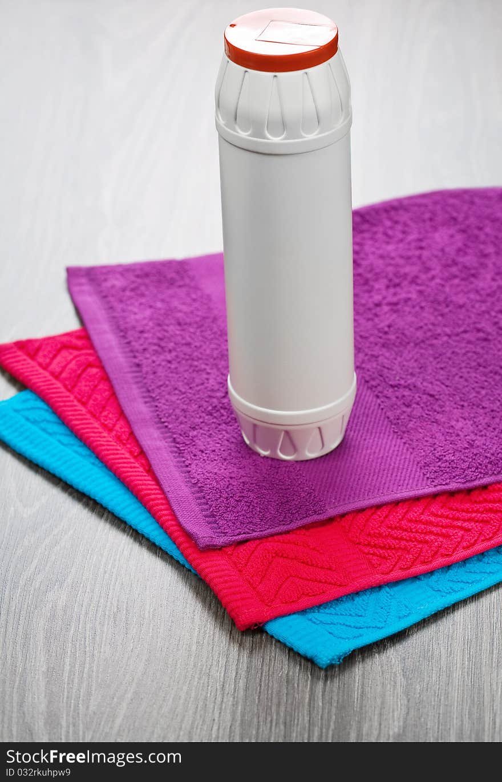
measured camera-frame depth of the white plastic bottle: 0.783 meters.
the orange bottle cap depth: 0.758 meters.
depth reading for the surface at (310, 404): 0.850 meters.
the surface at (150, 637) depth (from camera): 0.788 meters.
